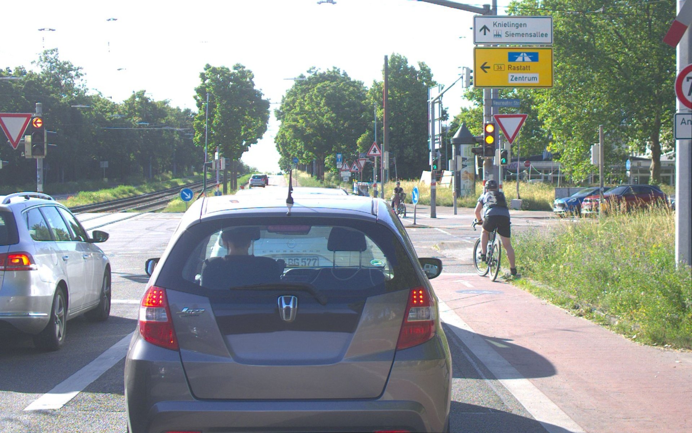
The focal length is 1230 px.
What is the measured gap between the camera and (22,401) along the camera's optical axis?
29.7 feet

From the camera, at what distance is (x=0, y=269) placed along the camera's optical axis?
36.2 feet

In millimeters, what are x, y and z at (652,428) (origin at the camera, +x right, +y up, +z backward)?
(2061, -1430, -8230)

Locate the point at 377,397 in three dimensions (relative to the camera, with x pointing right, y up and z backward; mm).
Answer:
(160, -885, -5929)

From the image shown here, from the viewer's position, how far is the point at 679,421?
332 inches

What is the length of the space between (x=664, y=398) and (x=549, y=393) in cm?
87

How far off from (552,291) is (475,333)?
15.6 ft

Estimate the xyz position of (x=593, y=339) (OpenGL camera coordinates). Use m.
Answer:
(2.67, -1.36, -13.22)

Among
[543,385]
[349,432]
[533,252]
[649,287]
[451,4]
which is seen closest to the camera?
[349,432]

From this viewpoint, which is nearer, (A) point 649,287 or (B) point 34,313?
(B) point 34,313

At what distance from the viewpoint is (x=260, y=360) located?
5.93 meters

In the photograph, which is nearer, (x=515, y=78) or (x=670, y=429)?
(x=670, y=429)

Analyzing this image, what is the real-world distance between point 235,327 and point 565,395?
14.9 ft

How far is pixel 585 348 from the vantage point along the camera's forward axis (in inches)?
486

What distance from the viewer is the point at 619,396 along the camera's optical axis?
9.46 m

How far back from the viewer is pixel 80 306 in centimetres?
1233

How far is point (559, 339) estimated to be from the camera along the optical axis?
1321 cm

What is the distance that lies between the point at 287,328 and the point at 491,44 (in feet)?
80.5

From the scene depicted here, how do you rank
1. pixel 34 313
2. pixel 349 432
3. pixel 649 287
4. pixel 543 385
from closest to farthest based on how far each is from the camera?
pixel 349 432, pixel 543 385, pixel 34 313, pixel 649 287

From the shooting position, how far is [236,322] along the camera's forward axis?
593 centimetres

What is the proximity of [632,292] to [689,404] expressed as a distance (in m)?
5.89

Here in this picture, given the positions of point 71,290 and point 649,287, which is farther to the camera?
point 649,287

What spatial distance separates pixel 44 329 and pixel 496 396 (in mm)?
4291
